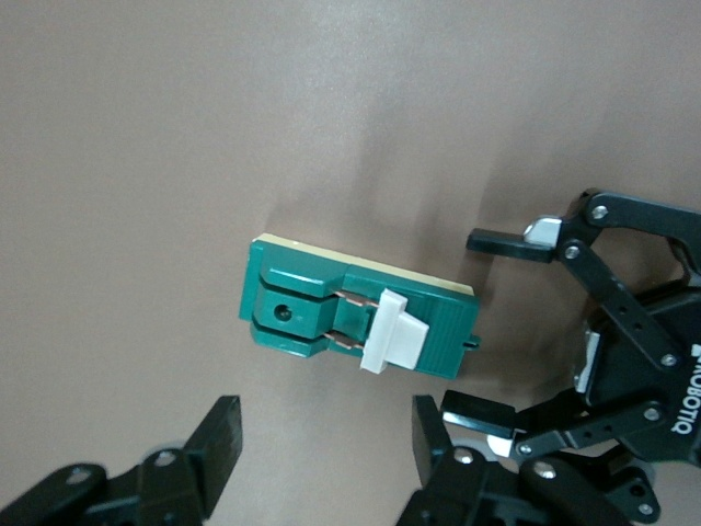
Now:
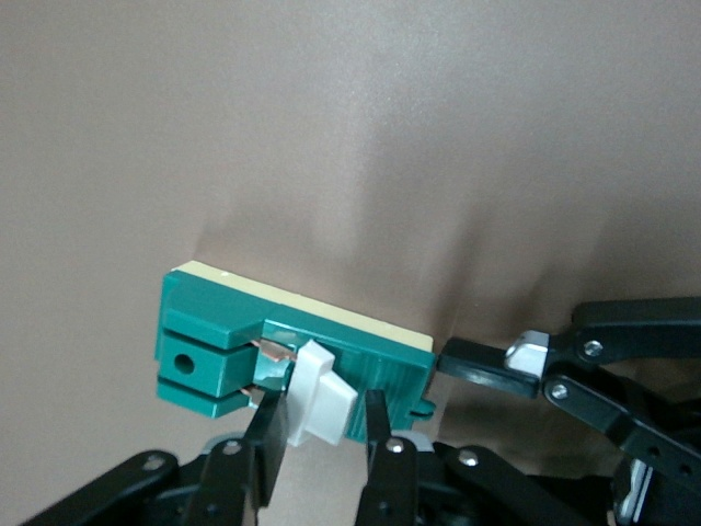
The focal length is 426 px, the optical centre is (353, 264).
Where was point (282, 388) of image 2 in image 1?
[359, 330]
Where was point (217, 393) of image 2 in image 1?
[311, 336]
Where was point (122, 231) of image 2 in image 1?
[197, 210]
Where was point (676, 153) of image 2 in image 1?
[656, 133]
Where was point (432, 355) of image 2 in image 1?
[476, 298]
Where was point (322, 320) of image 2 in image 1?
[386, 274]
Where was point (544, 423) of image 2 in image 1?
[560, 351]
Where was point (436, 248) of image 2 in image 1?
[475, 213]
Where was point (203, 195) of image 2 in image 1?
[274, 176]
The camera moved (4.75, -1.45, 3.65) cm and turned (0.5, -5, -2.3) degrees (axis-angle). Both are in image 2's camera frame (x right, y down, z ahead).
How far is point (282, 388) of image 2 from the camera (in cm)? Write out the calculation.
Same point in image 1: (359, 330)
Lens distortion: small
Without the rotation = (359, 330) rotated by (-0.5, 5, 2.3) degrees = (394, 335)
Disparity in x = 394 − 282 = 112 px
Pixels from centre = 394 − 353 = 41 px
Depth = (focal length × move right − pixels from centre × move ahead) / disparity = (426 × 4.75 − 41 × 3.65) / 112 = (2023.5 − 149.65) / 112 = 1873.85 / 112 = 16.7 cm
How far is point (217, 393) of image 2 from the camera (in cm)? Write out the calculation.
Same point in image 1: (311, 336)
Lens distortion: small
Without the rotation = (311, 336) rotated by (-0.5, 5, 2.3) degrees = (345, 338)
Disparity in x = 345 − 217 = 128 px
Pixels from centre = 345 − 353 = -8 px
Depth = (focal length × move right − pixels from centre × move ahead) / disparity = (426 × 4.75 − (-8) × 3.65) / 128 = (2023.5 − (-29.2)) / 128 = 2052.7 / 128 = 16.0 cm
